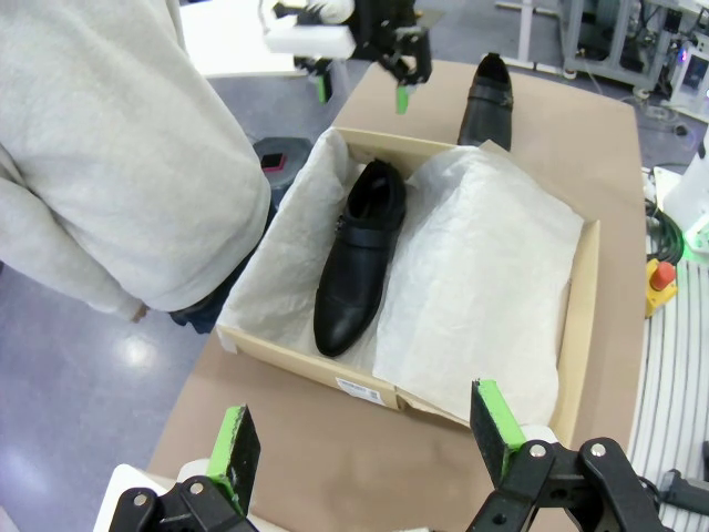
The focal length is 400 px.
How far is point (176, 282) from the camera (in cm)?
60.6
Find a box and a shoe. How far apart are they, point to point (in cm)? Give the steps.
Box: pixel (407, 154), depth ≈ 55.7 cm
Shoe: pixel (348, 298), depth ≈ 50.4 cm
Difference in the image plane ≈ 21.8 cm
Depth difference = 55.7 - 50.4 = 5.3 cm
Distance = √(difference in the image plane² + depth difference²) = √(21.8² + 5.3²) = 22.4 cm
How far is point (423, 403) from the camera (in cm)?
36.6
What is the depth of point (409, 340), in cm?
39.0
